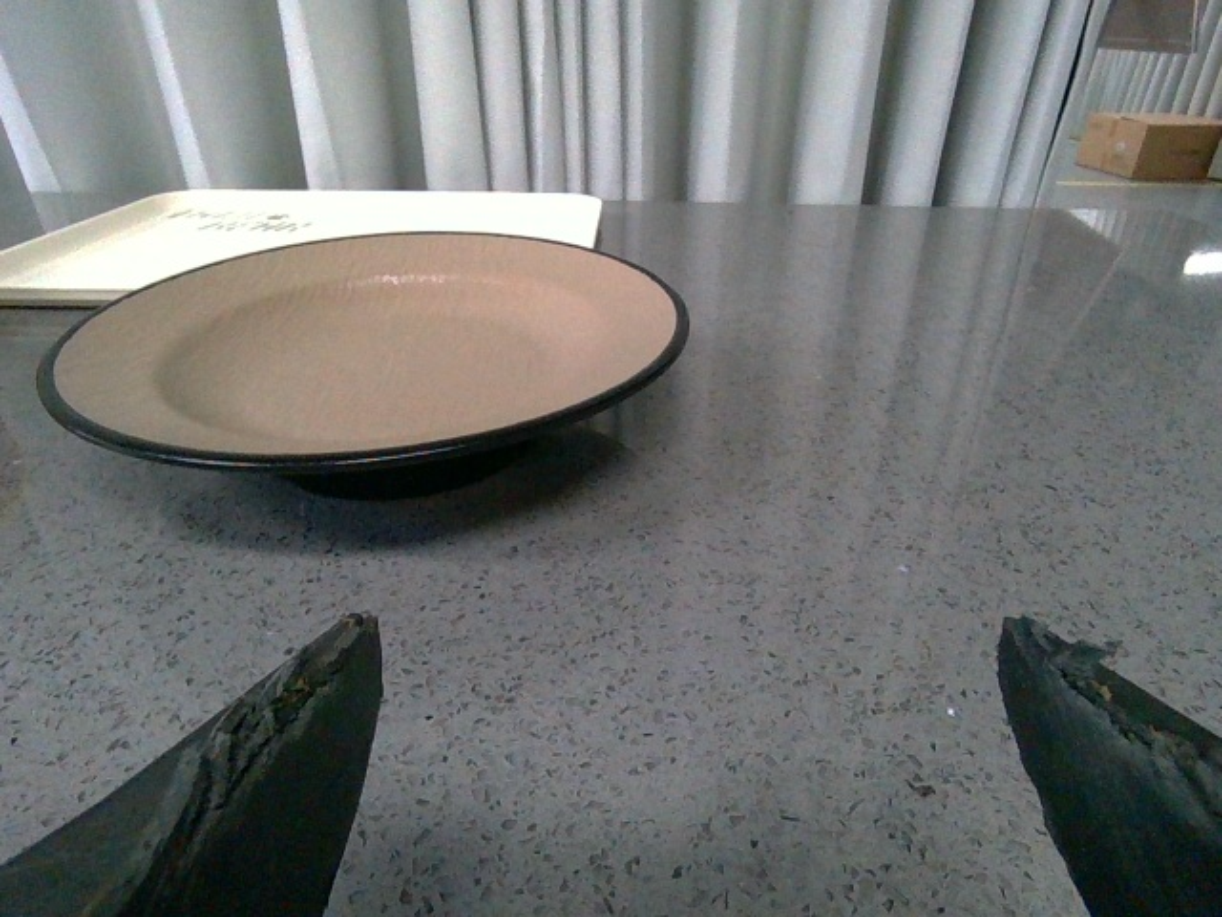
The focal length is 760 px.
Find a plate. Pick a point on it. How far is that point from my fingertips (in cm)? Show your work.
Where the fingertips would meet: at (671, 638), depth ≈ 10.0 cm
Plate: at (401, 348), depth ≈ 33.1 cm
Ahead = object depth - fingertip depth = 33.1 - 10.0 = 23.1 cm
Right of the fingertips ≈ -9.9 cm
Down from the fingertips ≈ -7.4 cm
Distance = √(ahead² + right² + down²) = √(23.1² + (-9.9)² + (-7.4)²) = 26.2 cm
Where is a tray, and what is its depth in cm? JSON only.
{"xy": [159, 237], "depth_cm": 56.5}
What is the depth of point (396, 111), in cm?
69.8
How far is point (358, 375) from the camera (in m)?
0.31
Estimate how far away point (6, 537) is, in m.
0.24
